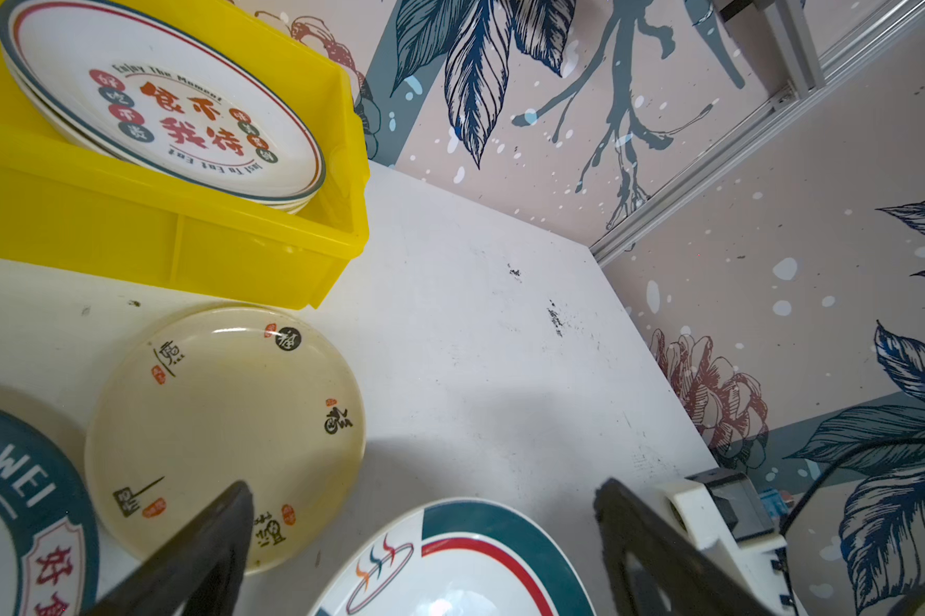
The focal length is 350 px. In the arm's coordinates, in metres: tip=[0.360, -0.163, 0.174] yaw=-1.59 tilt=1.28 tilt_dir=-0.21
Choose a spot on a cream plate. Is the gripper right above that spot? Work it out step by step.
Cream plate: at (232, 400)
Going straight down, the gripper lands at: (261, 581)
Gap right in the picture ≈ -0.046 m
Gap up in the picture ≈ 0.085 m
Picture right, in the arm's axes = (cos(yaw), sin(yaw)) = (cos(-1.59), sin(-1.59)) = (-0.019, -1.000)
Picture up, in the arm's axes = (-sin(yaw), cos(yaw)) = (1.000, -0.019)
Move = gap right · picture right + gap up · picture up = -0.046 · (-0.019, -1.000) + 0.085 · (1.000, -0.019) = (0.086, 0.044) m
New position = tip + move = (0.360, -0.163) + (0.086, 0.044) = (0.446, -0.119) m
Distance to move = √(0.086² + 0.044²) = 0.097 m
Lined up (within 0.02 m)? 0.097 ≥ 0.02, so no
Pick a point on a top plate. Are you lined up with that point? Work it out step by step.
Top plate: at (160, 99)
Going straight down, the gripper lands at: (261, 581)
Gap right in the picture ≈ -0.169 m
Gap up in the picture ≈ 0.261 m
Picture right, in the arm's axes = (cos(yaw), sin(yaw)) = (cos(-1.59), sin(-1.59)) = (-0.019, -1.000)
Picture up, in the arm's axes = (-sin(yaw), cos(yaw)) = (1.000, -0.019)
Move = gap right · picture right + gap up · picture up = -0.169 · (-0.019, -1.000) + 0.261 · (1.000, -0.019) = (0.264, 0.164) m
New position = tip + move = (0.360, -0.163) + (0.264, 0.164) = (0.624, 0.001) m
Distance to move = √(0.264² + 0.164²) = 0.311 m
Lined up (within 0.02 m)? 0.311 ≥ 0.02, so no
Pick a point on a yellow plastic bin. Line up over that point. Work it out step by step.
Yellow plastic bin: at (27, 198)
Going straight down, the gripper lands at: (261, 581)
Gap right in the picture ≈ -0.168 m
Gap up in the picture ≈ 0.127 m
Picture right, in the arm's axes = (cos(yaw), sin(yaw)) = (cos(-1.59), sin(-1.59)) = (-0.019, -1.000)
Picture up, in the arm's axes = (-sin(yaw), cos(yaw)) = (1.000, -0.019)
Move = gap right · picture right + gap up · picture up = -0.168 · (-0.019, -1.000) + 0.127 · (1.000, -0.019) = (0.130, 0.166) m
New position = tip + move = (0.360, -0.163) + (0.130, 0.166) = (0.490, 0.003) m
Distance to move = √(0.130² + 0.166²) = 0.211 m
Lined up already (within 0.02 m)? 0.211 ≥ 0.02, so no
